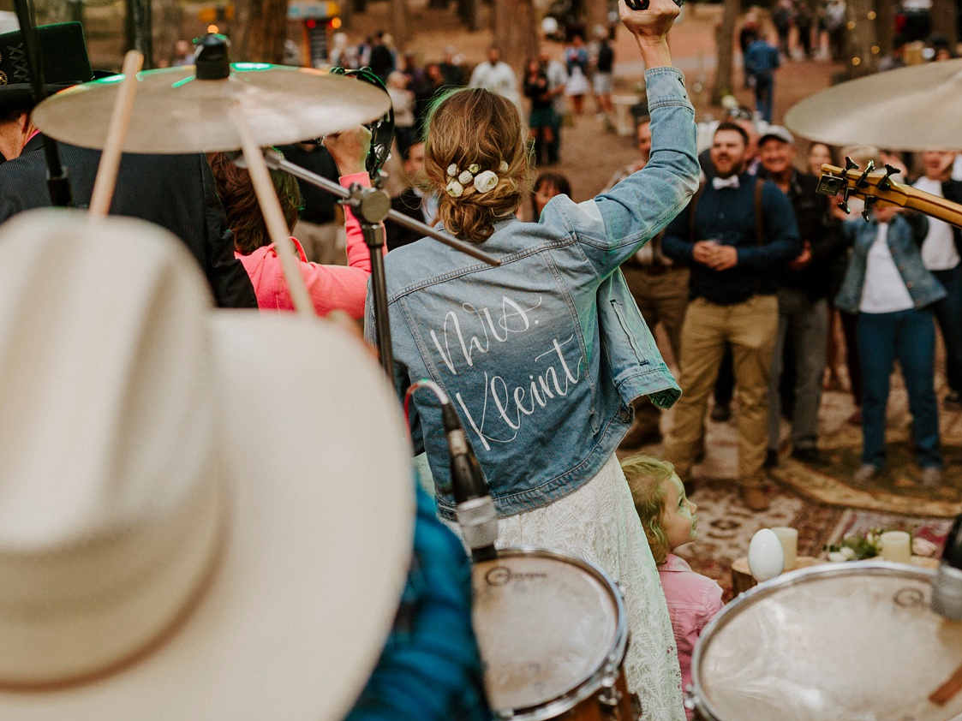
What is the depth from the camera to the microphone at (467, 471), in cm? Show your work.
Edges: (448, 400), (486, 560)
Real size parallel to the image plane ≈ 30.3 cm
Apparent size = √((486 − 448)² + (560 − 400)²) = 164 px
Focal length ≈ 1280 px
Distance = focal length × real size ÷ apparent size = 1280 × 30.3 ÷ 164 = 236.5 cm
